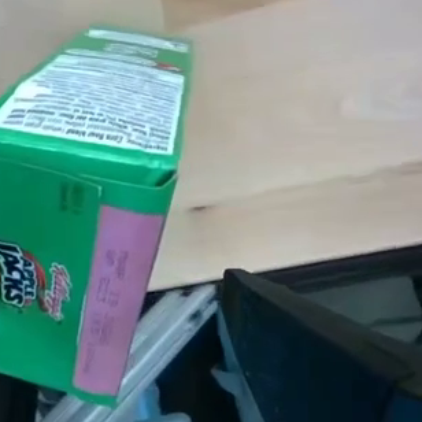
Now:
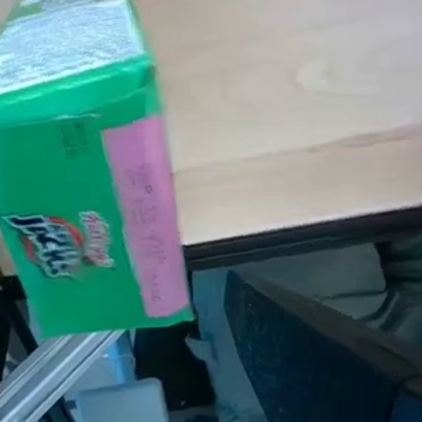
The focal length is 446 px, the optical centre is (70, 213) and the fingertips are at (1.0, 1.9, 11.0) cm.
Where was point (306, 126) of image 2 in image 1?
[346, 156]
